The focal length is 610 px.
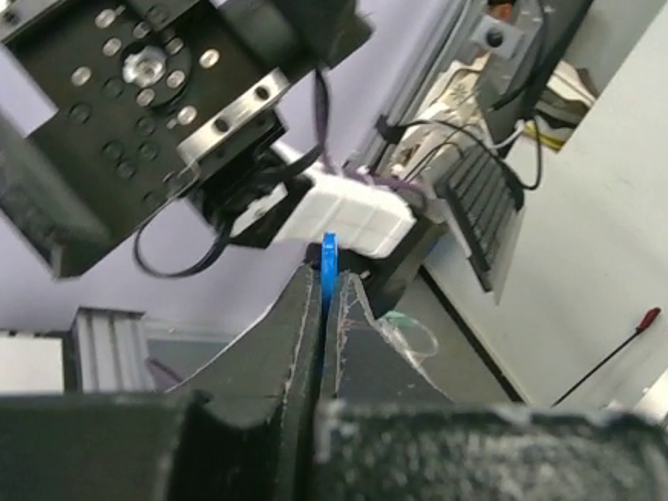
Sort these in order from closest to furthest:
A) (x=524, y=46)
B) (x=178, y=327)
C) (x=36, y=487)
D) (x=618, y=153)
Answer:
(x=36, y=487)
(x=524, y=46)
(x=178, y=327)
(x=618, y=153)

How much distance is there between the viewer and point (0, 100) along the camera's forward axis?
0.620 m

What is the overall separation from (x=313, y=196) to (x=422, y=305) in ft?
8.562

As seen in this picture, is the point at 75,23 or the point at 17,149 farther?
the point at 75,23

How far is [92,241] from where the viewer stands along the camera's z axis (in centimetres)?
18.4

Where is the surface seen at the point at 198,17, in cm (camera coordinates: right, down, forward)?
(-5.3, -9.1, 23.1)

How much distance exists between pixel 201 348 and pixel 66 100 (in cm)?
70.8

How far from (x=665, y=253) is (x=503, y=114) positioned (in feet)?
6.043

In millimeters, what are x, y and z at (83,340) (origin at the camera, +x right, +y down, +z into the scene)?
(-329, 118, 805)

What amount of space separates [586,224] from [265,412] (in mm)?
2610

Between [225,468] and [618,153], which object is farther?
[618,153]

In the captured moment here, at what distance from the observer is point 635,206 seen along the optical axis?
2288 mm

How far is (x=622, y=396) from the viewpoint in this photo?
2257 millimetres

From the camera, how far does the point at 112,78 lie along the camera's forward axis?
225 millimetres

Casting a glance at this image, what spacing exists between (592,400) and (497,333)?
527 mm

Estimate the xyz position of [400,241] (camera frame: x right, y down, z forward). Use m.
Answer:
(0.061, -0.009, 0.547)

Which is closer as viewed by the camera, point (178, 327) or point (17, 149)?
point (17, 149)

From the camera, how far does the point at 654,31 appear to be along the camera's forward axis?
2299 millimetres

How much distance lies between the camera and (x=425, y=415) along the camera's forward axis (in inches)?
1.34

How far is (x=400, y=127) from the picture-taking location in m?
0.775

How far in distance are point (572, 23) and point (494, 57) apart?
5.99 inches

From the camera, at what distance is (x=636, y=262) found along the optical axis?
7.422 feet

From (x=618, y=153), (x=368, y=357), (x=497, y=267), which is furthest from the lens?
(x=618, y=153)
